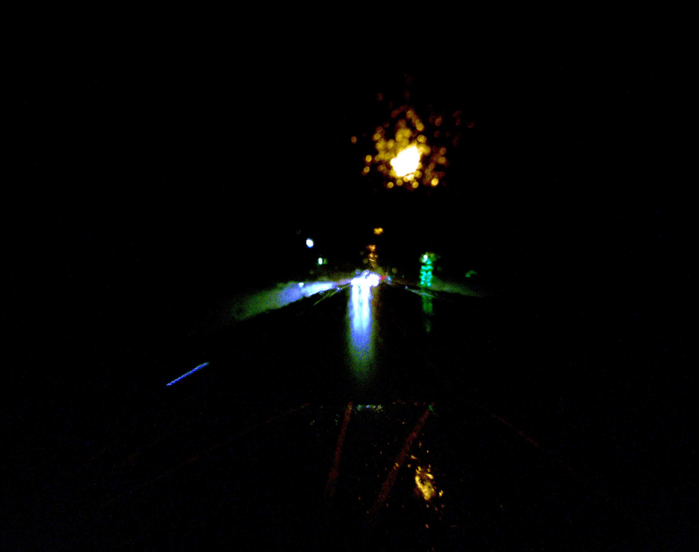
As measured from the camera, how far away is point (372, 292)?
909 inches

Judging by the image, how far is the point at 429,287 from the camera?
23.0 meters

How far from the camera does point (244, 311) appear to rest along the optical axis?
8184mm

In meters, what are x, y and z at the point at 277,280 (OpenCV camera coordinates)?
(-3.55, 0.09, 11.92)

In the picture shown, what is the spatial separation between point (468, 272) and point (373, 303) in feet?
19.6

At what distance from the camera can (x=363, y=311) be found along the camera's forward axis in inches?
442

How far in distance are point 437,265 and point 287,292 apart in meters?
13.3

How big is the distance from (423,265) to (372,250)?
898 centimetres

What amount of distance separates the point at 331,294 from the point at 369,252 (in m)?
17.2

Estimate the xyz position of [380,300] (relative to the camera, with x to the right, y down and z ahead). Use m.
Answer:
(1.88, 1.39, 15.68)

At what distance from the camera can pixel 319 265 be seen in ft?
77.6

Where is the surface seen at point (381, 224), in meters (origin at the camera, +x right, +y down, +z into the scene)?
(2.07, -3.56, 16.29)

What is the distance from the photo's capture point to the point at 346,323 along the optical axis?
8731mm

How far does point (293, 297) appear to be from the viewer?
1413 centimetres

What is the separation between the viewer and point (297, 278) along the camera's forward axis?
1565 centimetres

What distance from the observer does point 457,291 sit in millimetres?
16060
